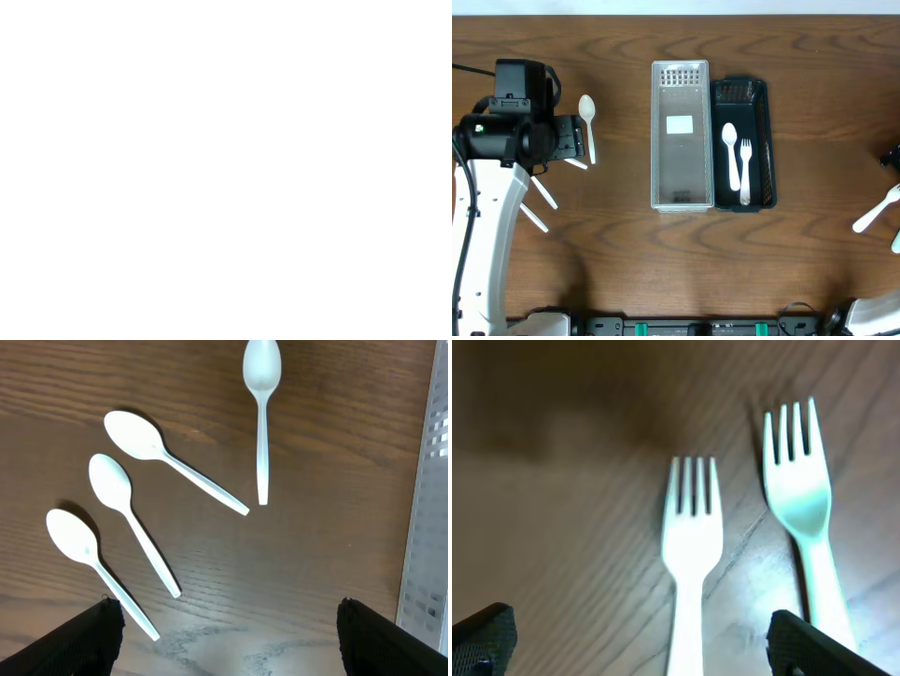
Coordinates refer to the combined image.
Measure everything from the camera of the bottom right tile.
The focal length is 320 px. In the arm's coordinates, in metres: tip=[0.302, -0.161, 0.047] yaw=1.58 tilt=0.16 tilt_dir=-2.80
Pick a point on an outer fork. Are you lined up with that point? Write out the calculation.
Outer fork: pixel (805, 507)
Spot straight below the gripper: (646, 551)
Gap right in the picture ≈ 0.068 m
Gap up in the picture ≈ 0.024 m
Picture right, in the arm's axes = (cos(yaw), sin(yaw)) = (cos(1.58), sin(1.58)) = (-0.009, 1.000)
Picture up, in the arm's axes = (-sin(yaw), cos(yaw)) = (-1.000, -0.009)
Move = gap right · picture right + gap up · picture up = 0.068 · (-0.009, 1.000) + 0.024 · (-1.000, -0.009) = (-0.025, 0.068) m
Goal = tip + move = (0.302, -0.161) + (-0.025, 0.068) = (0.277, -0.093) m
Length of the move = √((-0.025)² + 0.068²) = 0.072 m
Lined up (within 0.02 m)? 0.072 ≥ 0.02, so no
